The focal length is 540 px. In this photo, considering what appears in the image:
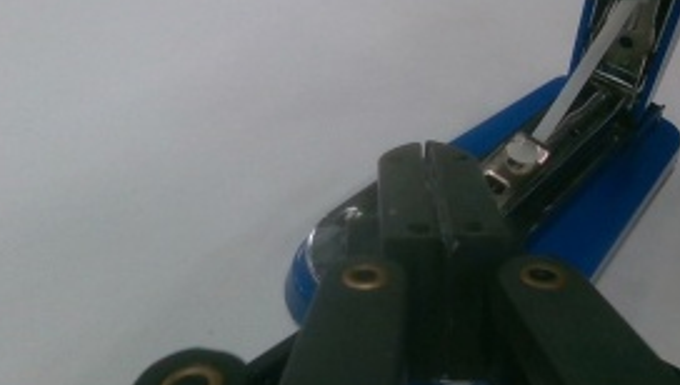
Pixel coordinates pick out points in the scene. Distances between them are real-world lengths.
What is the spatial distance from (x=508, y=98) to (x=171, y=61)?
0.121 metres

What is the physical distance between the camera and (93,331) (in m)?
0.125

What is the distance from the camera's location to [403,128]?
177mm

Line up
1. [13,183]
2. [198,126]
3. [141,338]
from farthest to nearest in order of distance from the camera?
[198,126] > [13,183] > [141,338]

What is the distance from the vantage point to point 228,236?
144 mm

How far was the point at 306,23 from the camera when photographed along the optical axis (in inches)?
8.36

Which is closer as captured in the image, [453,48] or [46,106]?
[46,106]

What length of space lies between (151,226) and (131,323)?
0.027 m

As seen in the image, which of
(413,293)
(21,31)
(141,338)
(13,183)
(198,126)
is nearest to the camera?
(413,293)

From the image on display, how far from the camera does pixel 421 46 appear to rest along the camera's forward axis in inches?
8.23

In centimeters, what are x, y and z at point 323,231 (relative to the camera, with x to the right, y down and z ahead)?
(-0.3, 0.7, 10.7)

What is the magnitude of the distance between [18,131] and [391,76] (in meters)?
0.120

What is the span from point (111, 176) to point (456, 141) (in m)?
0.099

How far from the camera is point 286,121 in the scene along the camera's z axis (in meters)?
0.175

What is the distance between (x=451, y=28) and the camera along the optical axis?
0.719ft

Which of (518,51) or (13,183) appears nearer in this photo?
(13,183)

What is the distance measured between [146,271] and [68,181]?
3.8 cm

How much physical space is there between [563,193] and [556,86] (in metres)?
0.056

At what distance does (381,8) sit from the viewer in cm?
22.5

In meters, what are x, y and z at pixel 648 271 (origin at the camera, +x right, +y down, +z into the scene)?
(0.086, 0.022, 0.147)

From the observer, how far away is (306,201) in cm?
15.4

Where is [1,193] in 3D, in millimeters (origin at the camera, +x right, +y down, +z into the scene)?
(-89, 0, 147)

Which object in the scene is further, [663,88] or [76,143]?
[663,88]
